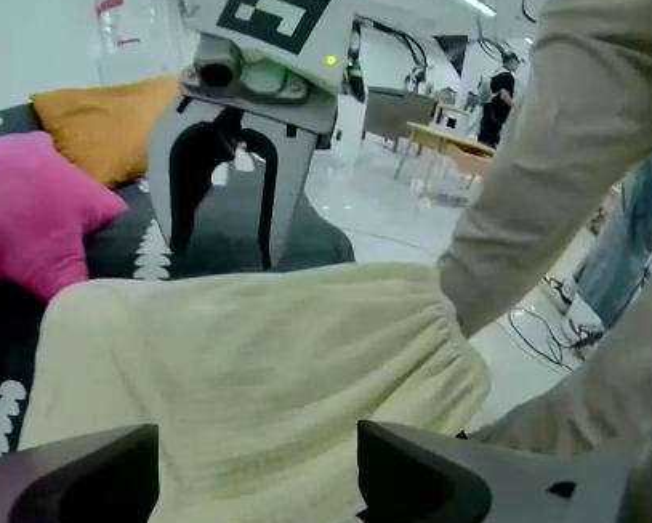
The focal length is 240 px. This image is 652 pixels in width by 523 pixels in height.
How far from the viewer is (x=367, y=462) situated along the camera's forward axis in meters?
0.068

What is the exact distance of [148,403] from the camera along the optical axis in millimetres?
102

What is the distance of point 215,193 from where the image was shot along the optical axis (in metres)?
0.429

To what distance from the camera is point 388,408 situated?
0.510 ft

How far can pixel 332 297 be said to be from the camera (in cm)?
20.4

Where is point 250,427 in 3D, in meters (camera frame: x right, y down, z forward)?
(-0.042, 0.100, 0.119)

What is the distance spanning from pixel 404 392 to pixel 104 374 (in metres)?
0.213

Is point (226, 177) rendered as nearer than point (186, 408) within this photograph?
No

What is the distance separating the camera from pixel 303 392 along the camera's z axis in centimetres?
14.5

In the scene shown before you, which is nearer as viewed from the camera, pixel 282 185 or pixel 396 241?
pixel 282 185

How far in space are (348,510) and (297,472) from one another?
0.041 meters

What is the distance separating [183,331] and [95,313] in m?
0.077

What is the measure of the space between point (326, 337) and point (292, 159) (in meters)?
0.126

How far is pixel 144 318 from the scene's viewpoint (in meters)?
0.147

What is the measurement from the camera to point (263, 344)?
6.28 inches

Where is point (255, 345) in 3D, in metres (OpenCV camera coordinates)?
(-0.048, 0.059, 0.157)

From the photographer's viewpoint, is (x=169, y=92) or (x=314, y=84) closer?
(x=314, y=84)
